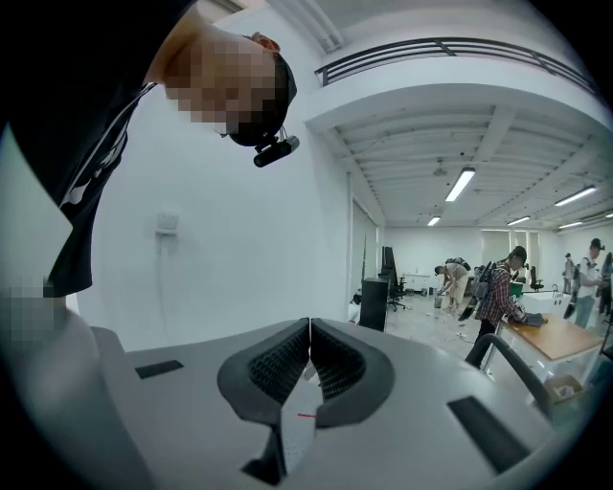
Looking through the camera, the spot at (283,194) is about 945 mm away.
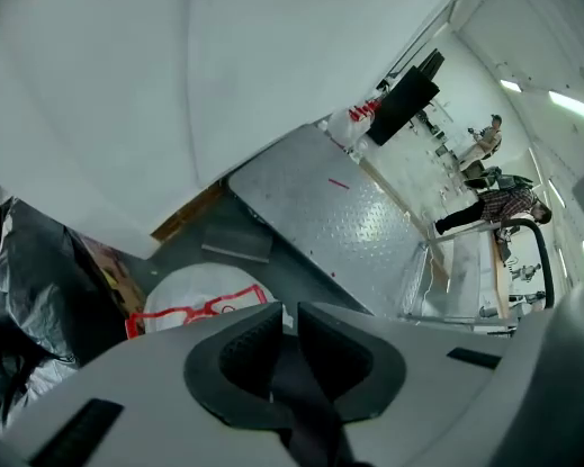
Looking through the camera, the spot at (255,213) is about 627 mm away.
